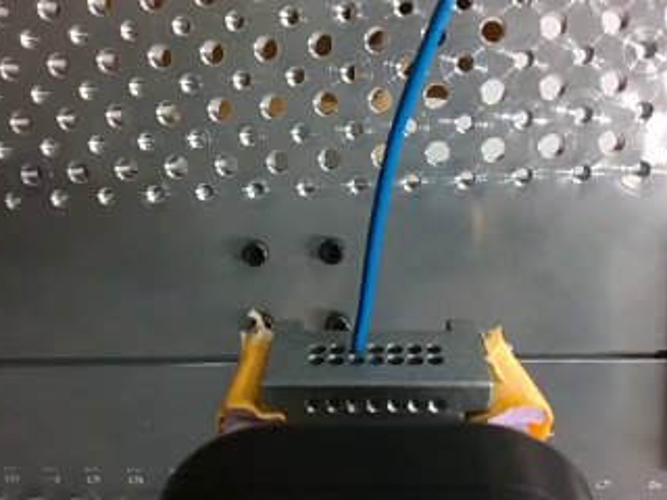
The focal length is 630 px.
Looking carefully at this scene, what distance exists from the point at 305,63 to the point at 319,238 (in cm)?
6.4

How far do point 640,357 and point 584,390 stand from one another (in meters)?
0.024

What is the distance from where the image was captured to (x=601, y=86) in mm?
213

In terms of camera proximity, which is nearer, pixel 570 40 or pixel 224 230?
pixel 570 40

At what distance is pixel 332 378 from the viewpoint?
110mm

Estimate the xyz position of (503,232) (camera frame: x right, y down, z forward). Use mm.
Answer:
(63, -7, 230)

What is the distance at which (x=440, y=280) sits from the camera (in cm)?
23.8

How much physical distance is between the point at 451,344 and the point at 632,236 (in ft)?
0.448

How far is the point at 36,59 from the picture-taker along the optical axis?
245mm

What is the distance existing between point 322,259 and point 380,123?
0.180ft

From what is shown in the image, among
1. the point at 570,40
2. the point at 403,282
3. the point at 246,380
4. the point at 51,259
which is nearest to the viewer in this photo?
the point at 246,380

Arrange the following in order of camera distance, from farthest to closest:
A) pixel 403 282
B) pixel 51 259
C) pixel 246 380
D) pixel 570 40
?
1. pixel 51 259
2. pixel 403 282
3. pixel 570 40
4. pixel 246 380

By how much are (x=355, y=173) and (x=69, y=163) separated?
11.2 cm

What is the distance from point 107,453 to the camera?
0.281 metres

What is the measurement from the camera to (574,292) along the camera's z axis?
9.07 inches

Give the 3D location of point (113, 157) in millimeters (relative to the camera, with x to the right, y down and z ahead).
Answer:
(-85, -36, 249)

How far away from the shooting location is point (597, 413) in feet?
0.785

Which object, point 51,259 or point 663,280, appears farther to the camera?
point 51,259

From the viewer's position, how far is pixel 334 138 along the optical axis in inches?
9.16

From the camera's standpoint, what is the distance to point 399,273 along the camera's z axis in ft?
0.788

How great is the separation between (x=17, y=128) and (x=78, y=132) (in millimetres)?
26

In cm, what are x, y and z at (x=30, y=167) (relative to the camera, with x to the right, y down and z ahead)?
(-11.9, -3.2, 25.6)

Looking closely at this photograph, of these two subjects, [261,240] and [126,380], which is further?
[126,380]
